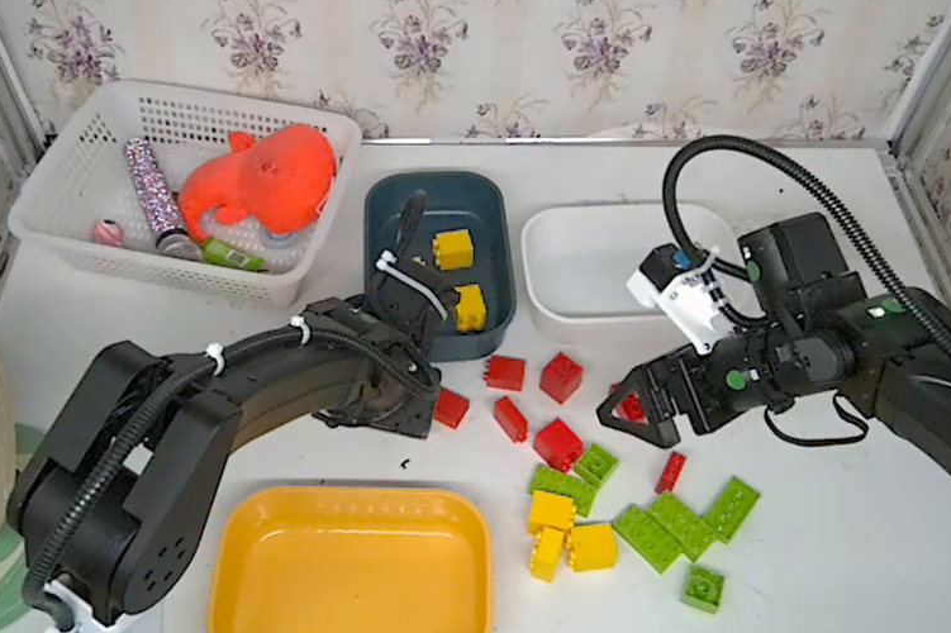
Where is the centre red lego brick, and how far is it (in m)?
(557, 444), 0.938 m
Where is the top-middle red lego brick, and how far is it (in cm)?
(560, 377), 97.7 cm
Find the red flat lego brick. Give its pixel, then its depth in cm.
(505, 414), 96.2 cm
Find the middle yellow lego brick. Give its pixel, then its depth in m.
(453, 247), 1.096 m
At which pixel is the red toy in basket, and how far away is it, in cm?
(280, 179), 107.4 cm
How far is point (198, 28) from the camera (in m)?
1.167
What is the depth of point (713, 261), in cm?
73.3
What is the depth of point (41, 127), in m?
1.237
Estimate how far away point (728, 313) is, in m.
0.733
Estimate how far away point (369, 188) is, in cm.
110.4
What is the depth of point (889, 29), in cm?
117.4
